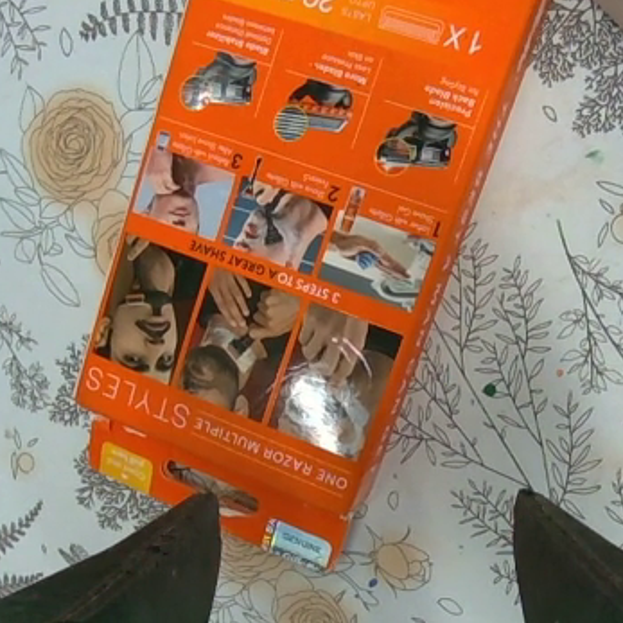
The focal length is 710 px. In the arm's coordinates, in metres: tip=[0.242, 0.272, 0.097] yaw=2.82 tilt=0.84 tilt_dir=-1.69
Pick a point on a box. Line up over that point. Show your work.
Box: at (333, 114)
Where the gripper would land: (424, 463)
Error right in the image ≈ -0.023 m
Error up in the image ≈ 0.103 m
Image right, in the arm's axes = (cos(yaw), sin(yaw)) = (cos(2.82), sin(2.82)) = (-0.949, 0.316)
Image up, in the arm's axes = (-sin(yaw), cos(yaw)) = (-0.316, -0.949)
Move = error right × image right + error up × image up = -0.023 × (-0.949, 0.316) + 0.103 × (-0.316, -0.949) = (-0.011, -0.105) m
New position = tip + move = (0.242, 0.272) + (-0.011, -0.105) = (0.231, 0.167) m
Length of the move = √((-0.011)² + (-0.105)²) = 0.106 m
Lined up already (within 0.02 m)? 0.106 ≥ 0.02, so no
